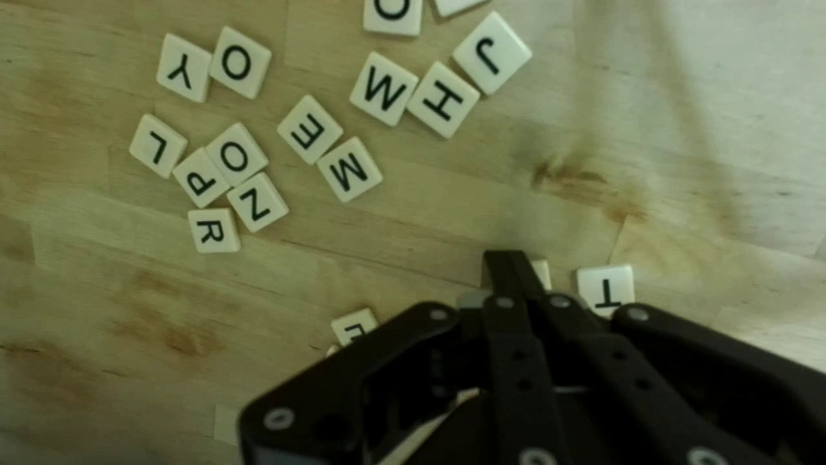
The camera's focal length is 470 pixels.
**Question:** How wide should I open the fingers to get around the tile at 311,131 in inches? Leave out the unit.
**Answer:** 0.7

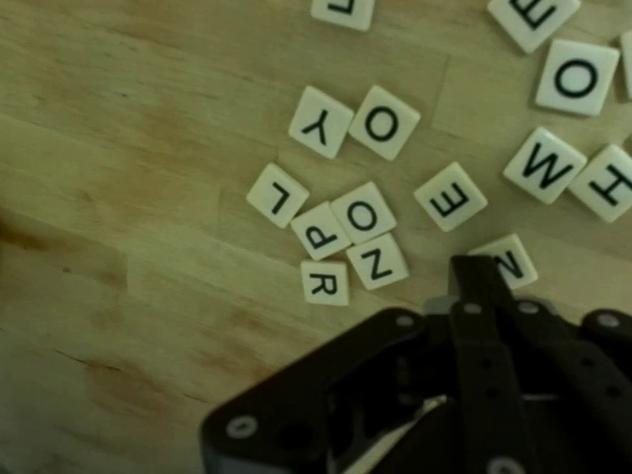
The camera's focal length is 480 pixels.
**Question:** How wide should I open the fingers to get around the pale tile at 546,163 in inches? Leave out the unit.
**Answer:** 0.8

